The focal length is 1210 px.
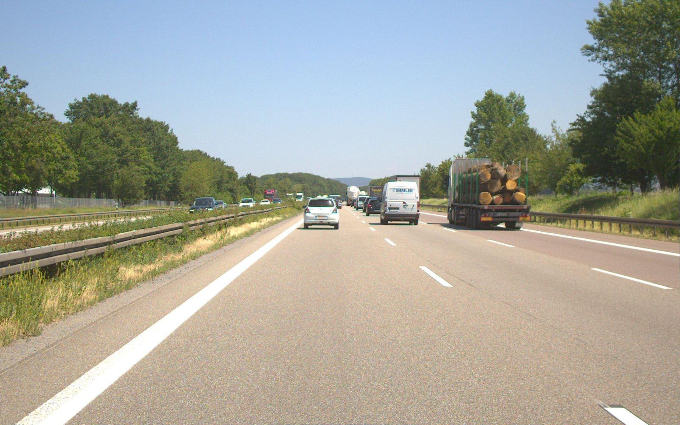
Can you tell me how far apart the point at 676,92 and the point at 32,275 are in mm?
66145

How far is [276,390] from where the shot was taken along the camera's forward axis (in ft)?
31.6

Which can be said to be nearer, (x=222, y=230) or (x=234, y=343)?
(x=234, y=343)

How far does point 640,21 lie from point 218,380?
7083 cm

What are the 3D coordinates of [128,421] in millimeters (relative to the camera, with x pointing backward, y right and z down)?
(-8178, -1410, 1428)

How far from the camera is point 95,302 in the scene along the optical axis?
56.2ft

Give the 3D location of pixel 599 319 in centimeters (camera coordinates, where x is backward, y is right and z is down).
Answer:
(-1566, 337, 142)

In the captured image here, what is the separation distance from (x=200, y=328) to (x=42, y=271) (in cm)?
312

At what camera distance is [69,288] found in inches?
711

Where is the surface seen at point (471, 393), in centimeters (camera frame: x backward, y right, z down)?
(-952, 105, 144)

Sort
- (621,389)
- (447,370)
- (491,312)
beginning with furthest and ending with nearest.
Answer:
(491,312) → (447,370) → (621,389)

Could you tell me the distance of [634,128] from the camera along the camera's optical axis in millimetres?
75379

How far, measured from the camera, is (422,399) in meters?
9.21

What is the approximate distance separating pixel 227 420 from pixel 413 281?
13.9 meters

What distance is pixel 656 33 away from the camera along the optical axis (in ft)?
253

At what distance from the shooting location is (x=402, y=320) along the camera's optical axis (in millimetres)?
15105

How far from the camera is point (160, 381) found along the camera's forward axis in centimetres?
1000

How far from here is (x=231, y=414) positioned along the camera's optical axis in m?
8.45

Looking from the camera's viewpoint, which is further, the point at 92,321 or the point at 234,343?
the point at 92,321

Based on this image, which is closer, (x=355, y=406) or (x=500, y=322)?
(x=355, y=406)

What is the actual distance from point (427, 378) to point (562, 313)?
6277 millimetres

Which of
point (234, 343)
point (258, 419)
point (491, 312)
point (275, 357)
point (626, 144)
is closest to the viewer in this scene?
point (258, 419)

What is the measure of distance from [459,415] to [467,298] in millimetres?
10032
